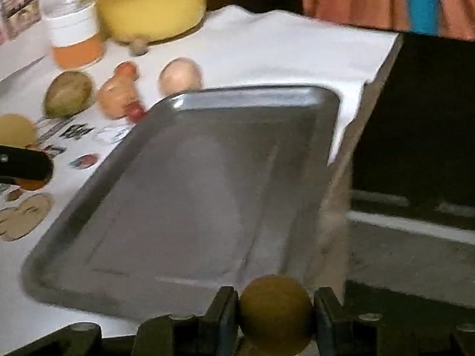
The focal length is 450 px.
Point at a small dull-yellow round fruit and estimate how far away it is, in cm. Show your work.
Position in the image: (275, 303)
Edges: (276, 275), (276, 355)
Size in the image = 355 - 275 = 80 px
True size ≈ 2.4 cm
Depth = focal length * true size / size in the image = 450 * 2.4 / 80 = 13.5 cm
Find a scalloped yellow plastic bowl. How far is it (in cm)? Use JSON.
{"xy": [151, 16], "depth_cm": 63.0}
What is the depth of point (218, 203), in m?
0.347
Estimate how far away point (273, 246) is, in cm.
30.1
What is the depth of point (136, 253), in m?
0.311
